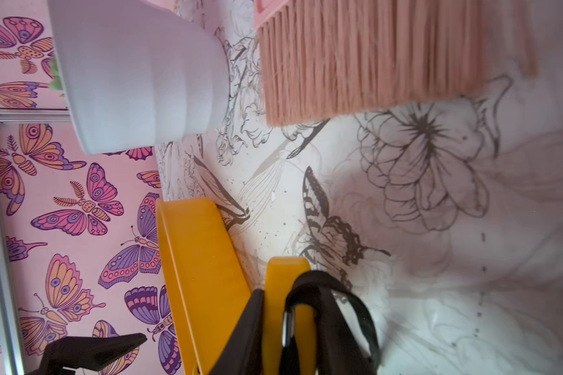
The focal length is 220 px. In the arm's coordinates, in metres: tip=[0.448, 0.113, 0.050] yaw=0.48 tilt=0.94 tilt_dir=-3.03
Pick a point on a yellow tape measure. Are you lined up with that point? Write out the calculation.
Yellow tape measure: at (287, 278)
Where the gripper would land if lowered vertically: (353, 265)
Gap right in the image: about 0.004 m
Gap up in the image: about 0.015 m, ignoring height (the point only appears below the landing spot because of the viewpoint)
Image right, in the arm's axes = (cos(yaw), sin(yaw)) = (cos(0.48), sin(0.48)) = (0.887, 0.462)
Image up, in the arm's axes = (-sin(yaw), cos(yaw)) = (-0.462, 0.887)
Move = gap right * image right + gap up * image up = 0.004 * (0.887, 0.462) + 0.015 * (-0.462, 0.887) = (-0.003, 0.015) m
Goal = tip + move = (0.448, 0.113) + (-0.003, 0.015) = (0.445, 0.128) m
Length of the move = sqrt((-0.003)^2 + 0.015^2) = 0.015 m
Lined up (within 0.02 m)? 0.015 < 0.02, so yes
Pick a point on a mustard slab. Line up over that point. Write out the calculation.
Mustard slab: at (200, 272)
Where the gripper would land if lowered vertically: (353, 265)
Gap right in the image: about -0.145 m
Gap up in the image: about -0.059 m
Image right, in the arm's axes = (cos(yaw), sin(yaw)) = (cos(0.48), sin(0.48)) = (0.887, 0.462)
Image up, in the arm's axes = (-sin(yaw), cos(yaw)) = (-0.462, 0.887)
Move = gap right * image right + gap up * image up = -0.145 * (0.887, 0.462) + (-0.059) * (-0.462, 0.887) = (-0.101, -0.119) m
Goal = tip + move = (0.448, 0.113) + (-0.101, -0.119) = (0.347, -0.006) m
Length of the move = sqrt((-0.101)^2 + (-0.119)^2) = 0.156 m
Lined up before moving (within 0.02 m)? 0.156 >= 0.02, so no
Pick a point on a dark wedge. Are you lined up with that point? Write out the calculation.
Dark wedge: at (95, 346)
Where the gripper would land if lowered vertically: (353, 265)
Gap right in the image: about -0.210 m
Gap up in the image: about -0.135 m
Image right, in the arm's axes = (cos(yaw), sin(yaw)) = (cos(0.48), sin(0.48)) = (0.887, 0.462)
Image up, in the arm's axes = (-sin(yaw), cos(yaw)) = (-0.462, 0.887)
Move = gap right * image right + gap up * image up = -0.210 * (0.887, 0.462) + (-0.135) * (-0.462, 0.887) = (-0.124, -0.217) m
Goal = tip + move = (0.448, 0.113) + (-0.124, -0.217) = (0.324, -0.104) m
Length of the move = sqrt((-0.124)^2 + (-0.217)^2) = 0.250 m
Lined up (within 0.02 m)? 0.250 >= 0.02, so no
